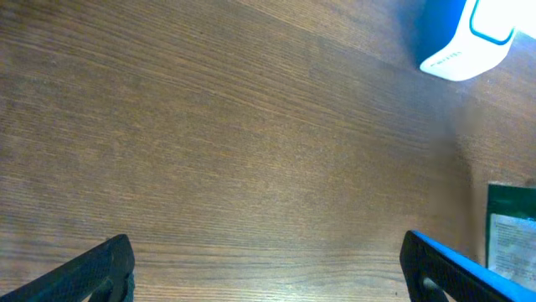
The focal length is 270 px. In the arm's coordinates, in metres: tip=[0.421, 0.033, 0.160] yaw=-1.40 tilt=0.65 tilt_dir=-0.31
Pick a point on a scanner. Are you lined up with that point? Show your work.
Scanner: pixel (473, 38)
Spot straight below the gripper: (206, 205)
Offset right in the image: about 0.286 m
Offset up in the image: about 0.188 m
Image right, in the arm's axes = (cos(yaw), sin(yaw)) = (cos(-1.40), sin(-1.40)) = (0.170, -0.985)
Image up, in the arm's axes = (-sin(yaw), cos(yaw)) = (0.985, 0.170)
Move = offset right * image right + offset up * image up = 0.286 * (0.170, -0.985) + 0.188 * (0.985, 0.170) = (0.234, -0.250) m
Goal = tip + move = (0.421, 0.033) + (0.234, -0.250) = (0.655, -0.217) m
Distance to move = sqrt(0.234^2 + (-0.250)^2) = 0.342 m
Lined up (within 0.02 m)? 0.342 >= 0.02, so no
